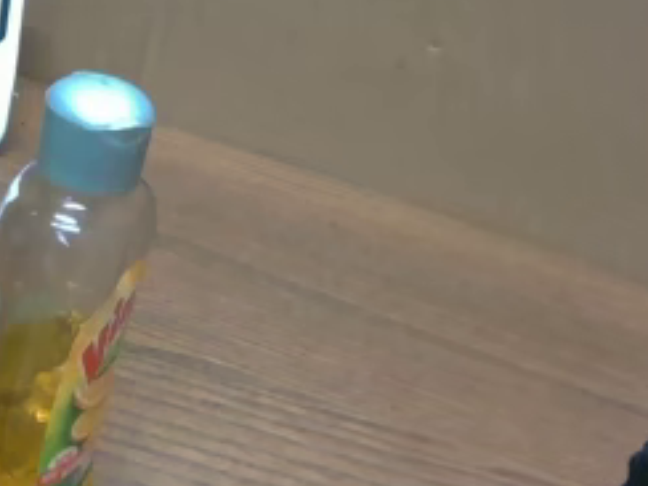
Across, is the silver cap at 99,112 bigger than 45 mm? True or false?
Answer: False.
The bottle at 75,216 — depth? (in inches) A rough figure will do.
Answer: 9 in.
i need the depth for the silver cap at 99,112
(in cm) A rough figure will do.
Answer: 23 cm.
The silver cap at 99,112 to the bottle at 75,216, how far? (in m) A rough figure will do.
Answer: 0.03 m.
